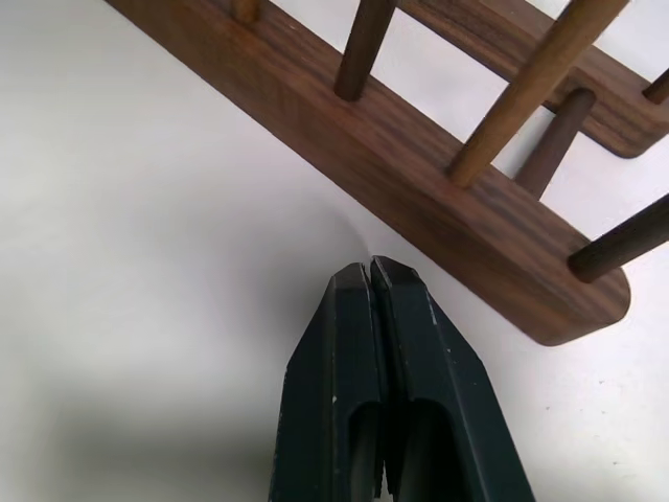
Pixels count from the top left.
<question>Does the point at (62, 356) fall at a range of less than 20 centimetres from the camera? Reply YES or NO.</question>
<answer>YES</answer>
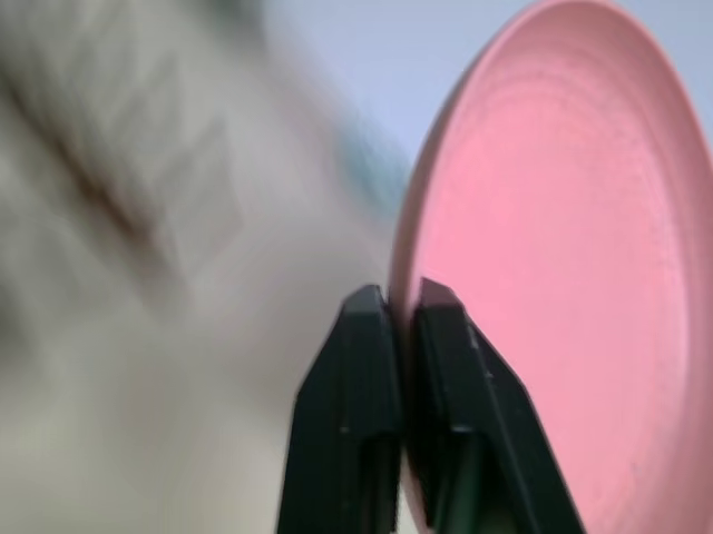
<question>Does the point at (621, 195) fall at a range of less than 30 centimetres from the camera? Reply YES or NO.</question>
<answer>YES</answer>
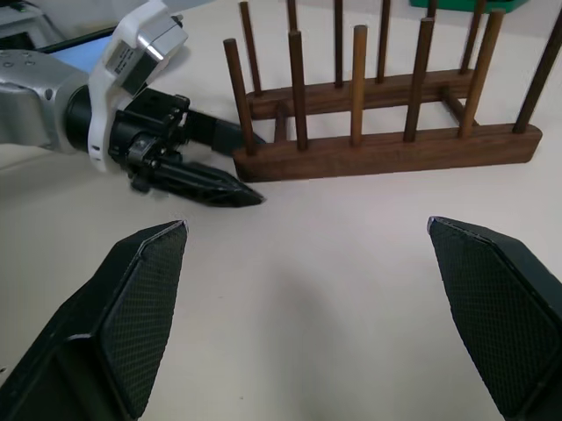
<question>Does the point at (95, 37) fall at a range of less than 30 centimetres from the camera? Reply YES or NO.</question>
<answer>NO</answer>
